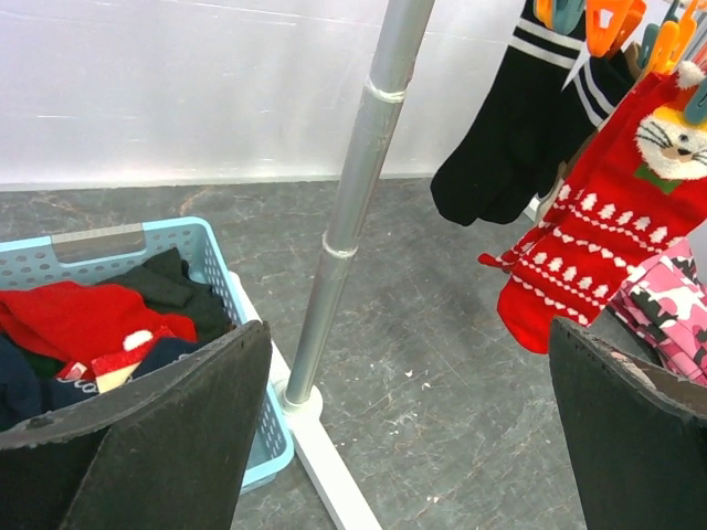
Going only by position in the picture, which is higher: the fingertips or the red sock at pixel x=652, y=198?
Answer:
the red sock at pixel x=652, y=198
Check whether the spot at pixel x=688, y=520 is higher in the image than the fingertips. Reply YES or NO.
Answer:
NO
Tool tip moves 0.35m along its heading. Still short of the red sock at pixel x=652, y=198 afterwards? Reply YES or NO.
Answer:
NO
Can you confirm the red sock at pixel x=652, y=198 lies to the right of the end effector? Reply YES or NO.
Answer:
YES
